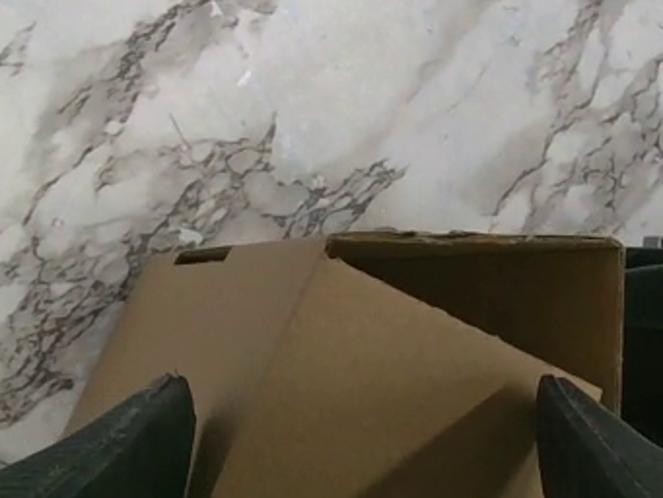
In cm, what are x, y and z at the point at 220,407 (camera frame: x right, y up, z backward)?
(-2.0, -2.9, -15.2)

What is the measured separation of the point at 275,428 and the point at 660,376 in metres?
0.148

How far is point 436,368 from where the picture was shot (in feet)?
0.491

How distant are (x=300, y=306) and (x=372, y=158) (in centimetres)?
20.9

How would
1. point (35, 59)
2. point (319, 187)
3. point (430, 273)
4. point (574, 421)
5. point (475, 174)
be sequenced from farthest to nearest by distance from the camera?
1. point (475, 174)
2. point (319, 187)
3. point (35, 59)
4. point (430, 273)
5. point (574, 421)

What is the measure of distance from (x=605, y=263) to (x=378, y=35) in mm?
190

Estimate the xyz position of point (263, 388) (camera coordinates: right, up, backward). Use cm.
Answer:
(-1.1, -2.3, -14.0)

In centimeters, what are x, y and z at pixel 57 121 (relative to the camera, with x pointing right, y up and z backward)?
(-9.5, 4.4, -30.5)

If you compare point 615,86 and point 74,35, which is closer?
point 74,35

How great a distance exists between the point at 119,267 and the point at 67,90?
0.065 metres

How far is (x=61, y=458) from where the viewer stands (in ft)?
0.347

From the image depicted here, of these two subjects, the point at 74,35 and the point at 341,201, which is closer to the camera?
the point at 74,35

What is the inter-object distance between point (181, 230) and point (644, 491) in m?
0.248

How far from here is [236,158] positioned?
0.326 m

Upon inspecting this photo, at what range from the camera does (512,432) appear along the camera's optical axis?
15.5 centimetres

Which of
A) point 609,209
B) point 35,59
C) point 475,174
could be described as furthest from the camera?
point 609,209

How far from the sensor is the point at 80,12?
31.0cm

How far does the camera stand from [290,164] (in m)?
0.333

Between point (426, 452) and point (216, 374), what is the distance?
0.142 ft

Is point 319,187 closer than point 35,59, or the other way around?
point 35,59

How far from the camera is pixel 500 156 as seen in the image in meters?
0.366

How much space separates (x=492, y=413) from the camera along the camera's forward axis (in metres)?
0.153

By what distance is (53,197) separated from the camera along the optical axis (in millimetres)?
304
